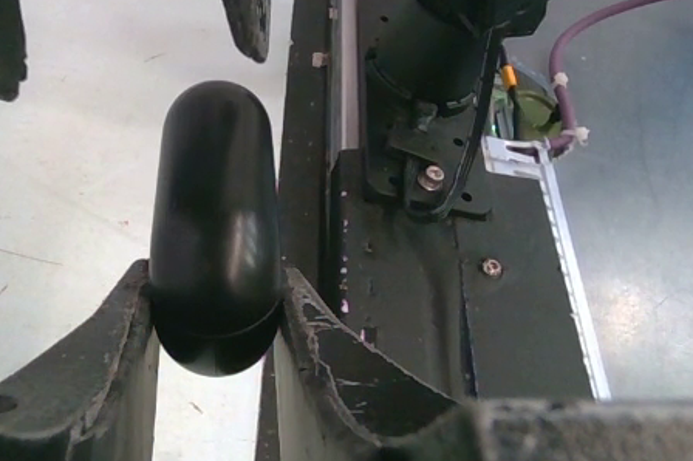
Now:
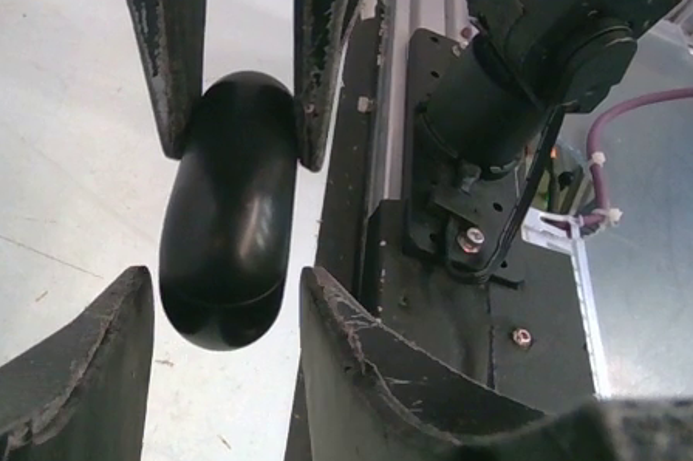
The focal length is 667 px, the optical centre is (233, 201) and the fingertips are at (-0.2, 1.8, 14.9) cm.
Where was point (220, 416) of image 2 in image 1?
[190, 384]
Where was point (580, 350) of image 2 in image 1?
[555, 272]
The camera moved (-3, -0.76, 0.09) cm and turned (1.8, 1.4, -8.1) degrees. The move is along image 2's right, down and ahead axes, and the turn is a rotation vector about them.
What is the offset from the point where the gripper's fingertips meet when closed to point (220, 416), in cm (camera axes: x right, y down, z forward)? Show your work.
In image 1: (190, 384)
Lens distortion: small
Without the rotation = (190, 384) rotated by (-1.8, -1.4, 8.1) degrees = (146, 398)
Disparity in x = 146 − 220 = -74 px
Pixels from centre = 146 − 233 = -87 px
Depth = (focal length × move right − pixels from centre × move ahead) ÷ disparity = (667 × (-3) − (-87) × 0.09) ÷ (-74) = (-2001 − (-7.83)) ÷ (-74) = -1993.17 ÷ (-74) = 26.9 cm
Right of the camera = (x − centre x) × depth ÷ focal length = (220 − 233) × 26.9 ÷ 667 = -0.5 cm
Down from the camera = (y − centre y) × depth ÷ focal length = (416 − 201) × 26.9 ÷ 667 = 8.7 cm
From the fingertips = (right, down, depth) − fingertips = (-0.5, 8.7, 26.9) − (-0.2, 1.8, 14.9) = (-0.3, 6.9, 12.0) cm
Would closing now pinch that exact spot? no
